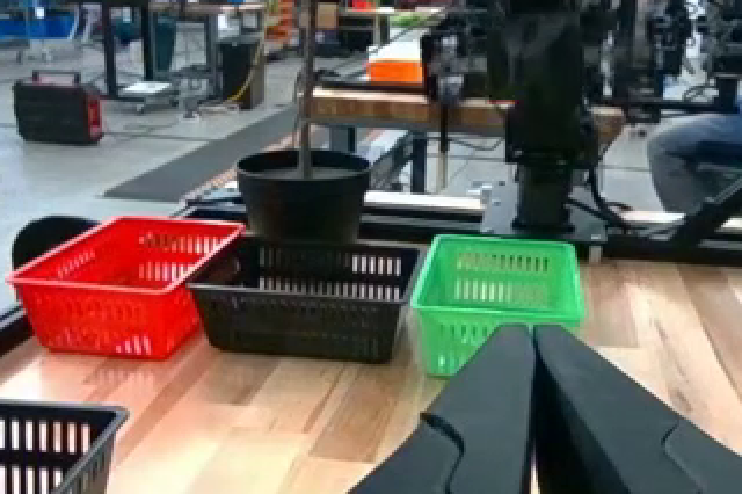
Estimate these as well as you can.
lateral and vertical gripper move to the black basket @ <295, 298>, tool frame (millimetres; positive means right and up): (-136, -168)
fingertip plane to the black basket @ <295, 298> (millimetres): 382
